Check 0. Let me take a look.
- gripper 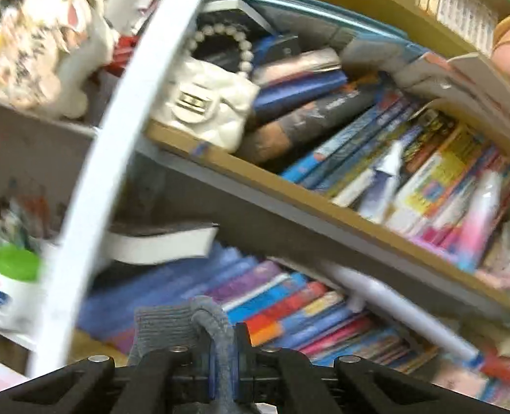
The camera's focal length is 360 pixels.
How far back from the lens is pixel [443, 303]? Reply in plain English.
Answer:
Somewhere near 0.551 m.
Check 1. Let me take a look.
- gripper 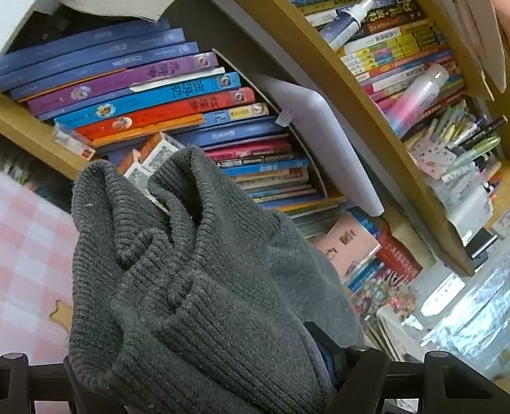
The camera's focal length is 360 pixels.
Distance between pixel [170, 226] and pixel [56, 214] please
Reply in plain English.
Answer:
Somewhere around 0.284 m.
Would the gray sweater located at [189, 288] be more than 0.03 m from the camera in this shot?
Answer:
yep
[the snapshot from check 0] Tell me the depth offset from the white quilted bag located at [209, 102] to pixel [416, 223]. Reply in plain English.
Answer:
Pixel [416, 223] is 0.103 m farther back.
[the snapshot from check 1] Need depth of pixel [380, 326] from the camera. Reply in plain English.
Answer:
It's roughly 0.626 m from the lens.
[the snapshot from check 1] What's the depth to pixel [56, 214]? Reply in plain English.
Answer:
0.320 m, roughly.
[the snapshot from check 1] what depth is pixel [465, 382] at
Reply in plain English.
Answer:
0.072 m.
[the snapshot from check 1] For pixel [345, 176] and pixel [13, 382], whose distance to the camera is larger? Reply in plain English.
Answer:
That's pixel [345, 176].
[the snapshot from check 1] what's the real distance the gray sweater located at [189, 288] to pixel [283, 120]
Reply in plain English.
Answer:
About 0.384 m apart.
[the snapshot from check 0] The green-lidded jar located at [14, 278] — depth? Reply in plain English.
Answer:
Close to 0.381 m.
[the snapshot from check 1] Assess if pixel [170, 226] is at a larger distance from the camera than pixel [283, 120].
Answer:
nope
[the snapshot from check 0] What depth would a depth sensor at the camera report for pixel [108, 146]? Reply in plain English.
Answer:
Around 0.332 m.
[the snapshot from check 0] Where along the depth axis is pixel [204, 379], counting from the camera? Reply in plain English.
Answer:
Estimated at 0.090 m.
